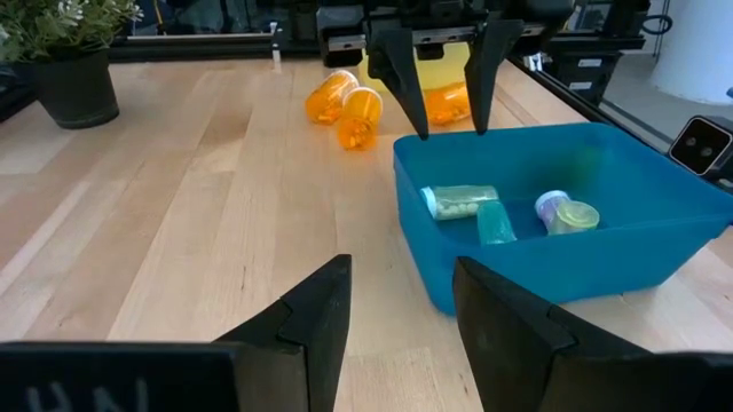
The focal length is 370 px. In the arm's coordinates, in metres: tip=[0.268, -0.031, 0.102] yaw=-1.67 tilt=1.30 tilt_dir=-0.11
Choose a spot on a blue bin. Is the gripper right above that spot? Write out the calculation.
Blue bin: pixel (665, 211)
Spot straight below the gripper: below the picture
Error right in the picture: about 0.194 m
Error up in the picture: about 0.126 m
Picture right, in the arm's axes = (cos(yaw), sin(yaw)) = (cos(-1.67), sin(-1.67)) = (-0.099, -0.995)
Picture up, in the arm's axes = (-sin(yaw), cos(yaw)) = (0.995, -0.099)
Move = error right * picture right + error up * picture up = 0.194 * (-0.099, -0.995) + 0.126 * (0.995, -0.099) = (0.106, -0.206) m
Goal = tip + move = (0.268, -0.031) + (0.106, -0.206) = (0.374, -0.237) m
Length of the move = sqrt(0.106^2 + (-0.206)^2) = 0.232 m
Lined up (within 0.02 m)? 0.232 >= 0.02, so no
